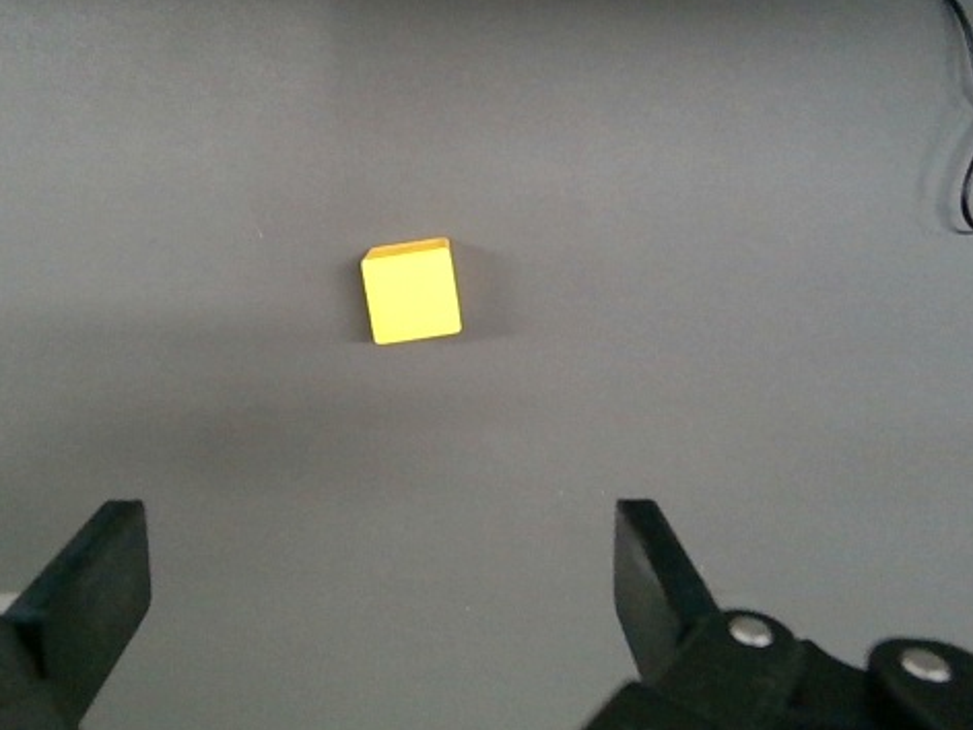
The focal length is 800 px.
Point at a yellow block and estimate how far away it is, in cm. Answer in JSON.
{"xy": [409, 283], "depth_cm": 44.8}
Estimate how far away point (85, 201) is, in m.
0.499
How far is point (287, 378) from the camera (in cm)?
51.1
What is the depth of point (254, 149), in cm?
49.3
